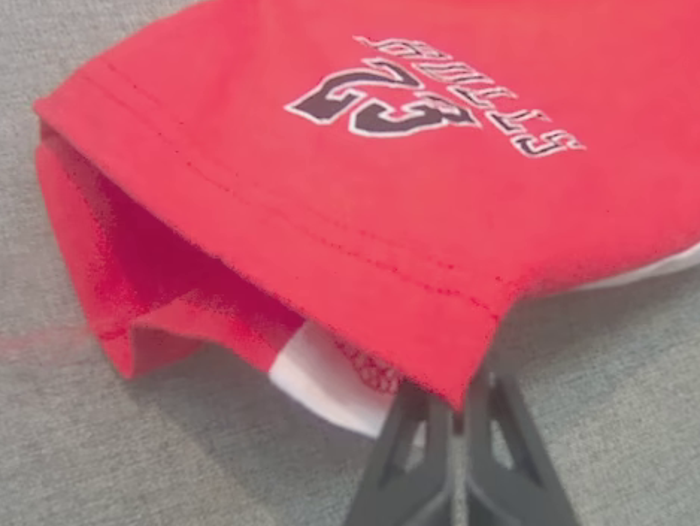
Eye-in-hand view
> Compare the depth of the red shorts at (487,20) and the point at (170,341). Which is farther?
red shorts at (487,20)
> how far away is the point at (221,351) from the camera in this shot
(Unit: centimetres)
17.4
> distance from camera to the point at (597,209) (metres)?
0.142
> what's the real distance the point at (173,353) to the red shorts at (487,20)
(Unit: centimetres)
13.4
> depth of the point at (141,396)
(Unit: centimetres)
16.8
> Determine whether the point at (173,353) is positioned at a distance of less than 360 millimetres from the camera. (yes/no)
Yes.
